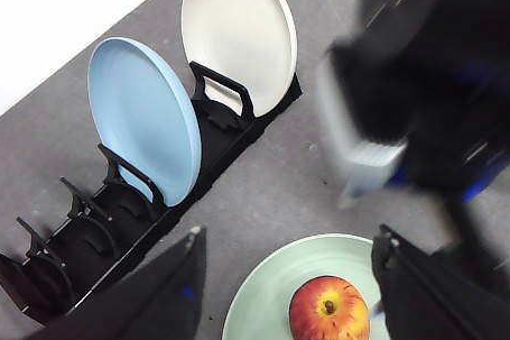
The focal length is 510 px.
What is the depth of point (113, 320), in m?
0.086
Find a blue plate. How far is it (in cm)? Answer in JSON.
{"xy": [144, 115], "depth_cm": 61.2}
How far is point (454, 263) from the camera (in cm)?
26.9
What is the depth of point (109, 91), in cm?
62.5
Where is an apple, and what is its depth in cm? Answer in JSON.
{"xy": [328, 309], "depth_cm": 42.8}
